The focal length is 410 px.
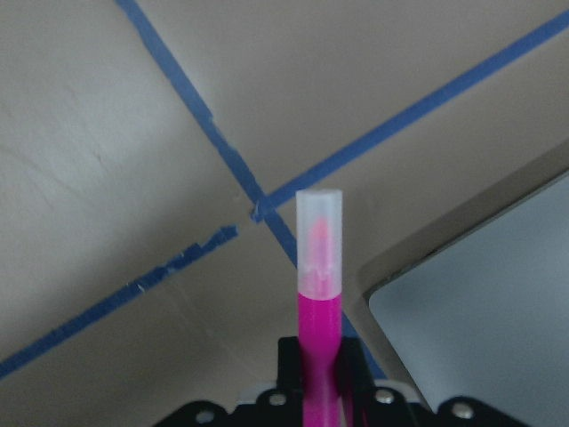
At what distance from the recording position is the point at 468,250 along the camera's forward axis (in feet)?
0.847

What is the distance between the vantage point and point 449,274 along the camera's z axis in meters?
0.260

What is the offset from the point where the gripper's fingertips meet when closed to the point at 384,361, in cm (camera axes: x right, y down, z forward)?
(5.2, 4.0, 11.3)

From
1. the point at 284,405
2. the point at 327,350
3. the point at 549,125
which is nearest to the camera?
the point at 284,405

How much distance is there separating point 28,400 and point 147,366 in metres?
0.079

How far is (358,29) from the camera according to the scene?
0.240m

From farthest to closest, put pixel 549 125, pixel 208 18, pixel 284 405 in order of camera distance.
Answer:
pixel 549 125 > pixel 208 18 > pixel 284 405

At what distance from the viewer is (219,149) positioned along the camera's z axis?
24.6cm

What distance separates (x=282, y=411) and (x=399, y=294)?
168mm

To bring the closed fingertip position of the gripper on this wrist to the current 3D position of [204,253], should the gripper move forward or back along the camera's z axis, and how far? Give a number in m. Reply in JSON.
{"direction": "forward", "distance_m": 0.095}

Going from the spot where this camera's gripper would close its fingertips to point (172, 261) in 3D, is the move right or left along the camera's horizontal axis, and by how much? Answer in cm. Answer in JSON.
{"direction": "left", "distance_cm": 8.3}

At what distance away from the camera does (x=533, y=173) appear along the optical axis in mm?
260

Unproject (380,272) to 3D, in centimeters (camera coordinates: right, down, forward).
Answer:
(6.0, 3.7, 26.4)

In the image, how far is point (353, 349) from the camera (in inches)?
5.62

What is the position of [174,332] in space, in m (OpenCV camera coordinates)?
(-0.071, 0.074, 0.262)

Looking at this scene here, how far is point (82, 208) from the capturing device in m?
0.246

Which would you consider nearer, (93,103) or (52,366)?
(93,103)

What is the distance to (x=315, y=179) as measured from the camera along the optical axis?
0.252m

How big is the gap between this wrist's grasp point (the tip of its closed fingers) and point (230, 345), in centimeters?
11.9

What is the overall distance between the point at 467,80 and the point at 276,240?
0.151 metres

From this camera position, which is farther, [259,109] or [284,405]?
[259,109]

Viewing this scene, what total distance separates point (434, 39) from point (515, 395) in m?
0.237

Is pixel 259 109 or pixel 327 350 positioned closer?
pixel 327 350

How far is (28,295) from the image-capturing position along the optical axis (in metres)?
0.253

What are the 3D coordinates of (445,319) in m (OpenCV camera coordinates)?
(0.102, 0.067, 0.264)

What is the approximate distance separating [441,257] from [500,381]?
0.096 metres

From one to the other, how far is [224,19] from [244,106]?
4.9 cm
